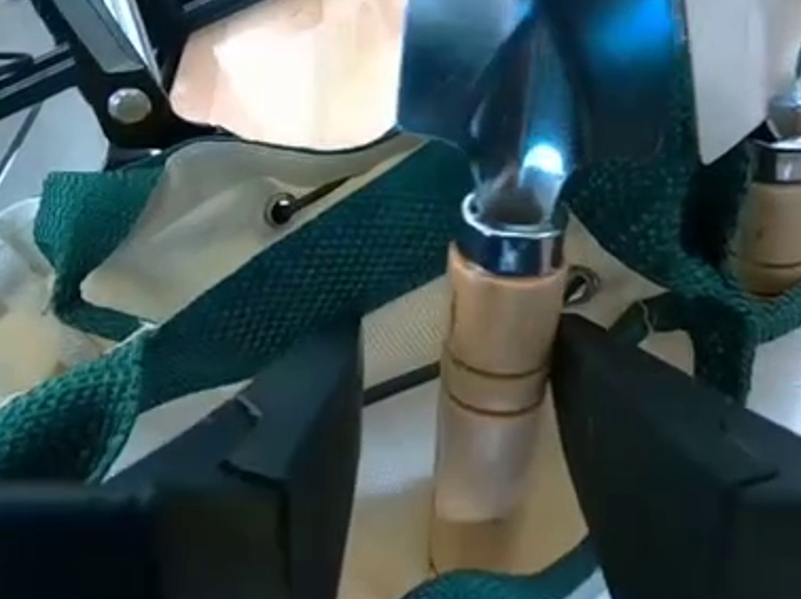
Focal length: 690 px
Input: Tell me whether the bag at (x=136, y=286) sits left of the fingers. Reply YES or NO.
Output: YES
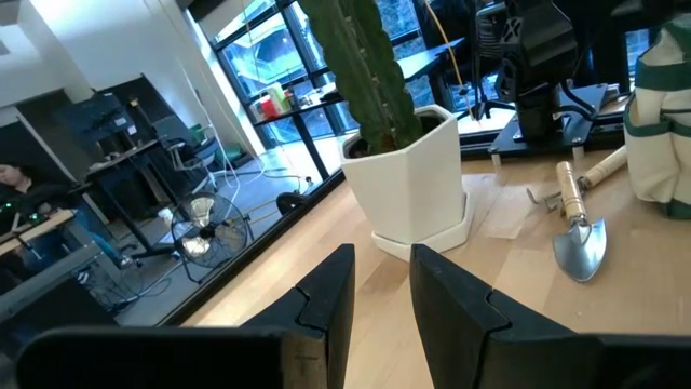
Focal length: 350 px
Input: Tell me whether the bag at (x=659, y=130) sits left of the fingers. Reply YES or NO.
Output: NO
